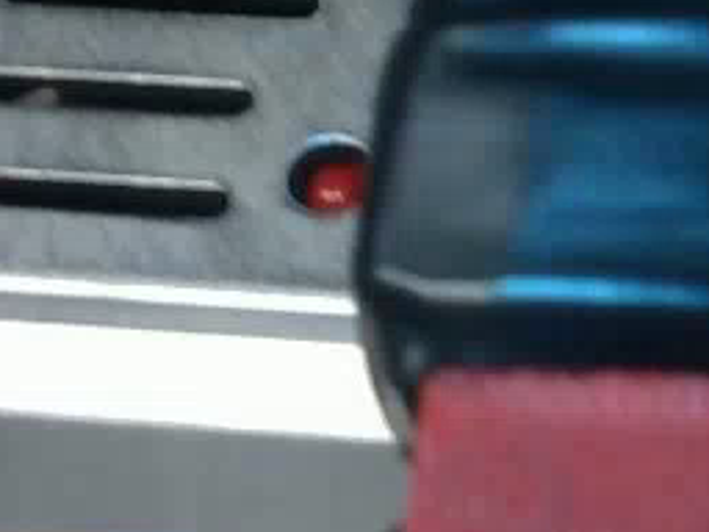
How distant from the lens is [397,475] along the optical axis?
0.207 m

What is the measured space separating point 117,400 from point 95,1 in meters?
0.060

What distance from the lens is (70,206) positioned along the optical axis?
0.719 feet

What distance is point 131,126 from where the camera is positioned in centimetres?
22.3

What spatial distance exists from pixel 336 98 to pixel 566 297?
0.141 metres

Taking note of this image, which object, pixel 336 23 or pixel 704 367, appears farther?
pixel 336 23

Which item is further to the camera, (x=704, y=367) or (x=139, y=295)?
(x=139, y=295)

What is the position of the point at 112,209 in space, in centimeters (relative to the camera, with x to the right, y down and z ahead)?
(-3.0, -0.7, 21.8)

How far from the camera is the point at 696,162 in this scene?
84 mm

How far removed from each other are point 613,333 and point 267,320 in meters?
0.126

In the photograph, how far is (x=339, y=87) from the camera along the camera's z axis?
0.221 meters

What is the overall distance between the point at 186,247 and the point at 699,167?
13.4 cm

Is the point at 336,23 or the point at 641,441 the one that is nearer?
the point at 641,441

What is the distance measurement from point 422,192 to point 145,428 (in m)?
0.128

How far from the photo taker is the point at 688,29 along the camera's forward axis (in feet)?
0.286

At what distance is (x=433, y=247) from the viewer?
84mm

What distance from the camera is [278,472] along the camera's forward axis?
0.210m

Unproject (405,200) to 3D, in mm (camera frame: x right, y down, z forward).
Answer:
(3, -3, 85)

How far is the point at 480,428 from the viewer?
8.3 cm

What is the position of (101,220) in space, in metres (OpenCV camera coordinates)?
(-0.031, -0.005, 0.216)

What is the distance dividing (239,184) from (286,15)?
0.099 feet
